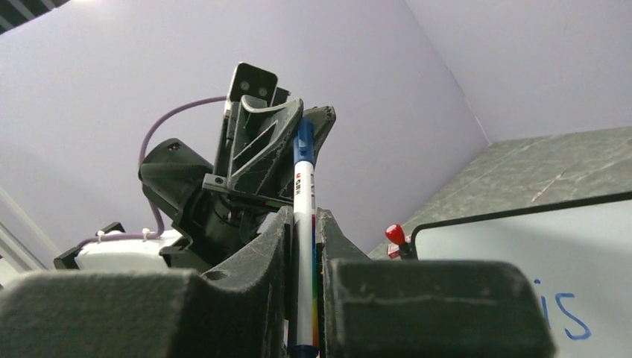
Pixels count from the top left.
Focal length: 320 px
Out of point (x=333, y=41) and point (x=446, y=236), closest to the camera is point (x=446, y=236).
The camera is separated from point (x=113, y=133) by 0.681m.
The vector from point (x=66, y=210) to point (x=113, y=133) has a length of 0.182m.
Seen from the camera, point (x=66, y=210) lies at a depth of 0.658m.
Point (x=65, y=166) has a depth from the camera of 0.659m.
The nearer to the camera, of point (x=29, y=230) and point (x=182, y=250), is point (x=182, y=250).
